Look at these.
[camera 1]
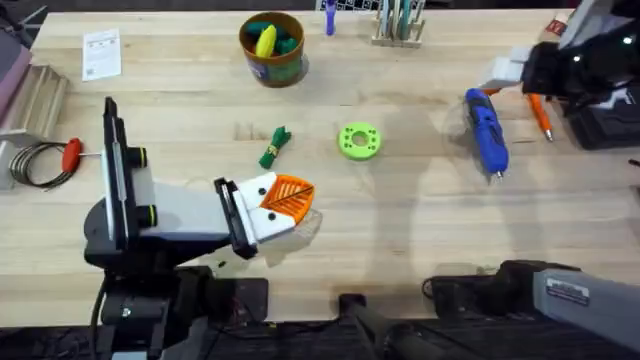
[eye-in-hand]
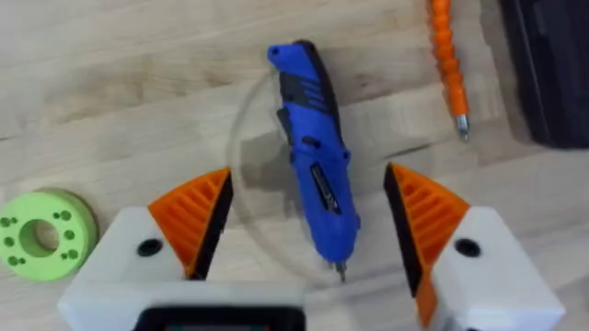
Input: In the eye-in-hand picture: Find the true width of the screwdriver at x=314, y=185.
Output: Roughly 0.054 m.
